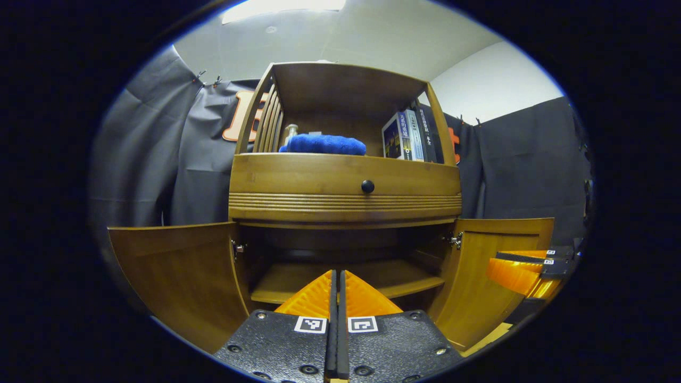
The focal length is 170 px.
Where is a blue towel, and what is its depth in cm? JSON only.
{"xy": [304, 144], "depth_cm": 34.6}
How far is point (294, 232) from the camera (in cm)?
57.5
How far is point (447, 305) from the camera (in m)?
0.30
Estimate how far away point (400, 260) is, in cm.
56.7
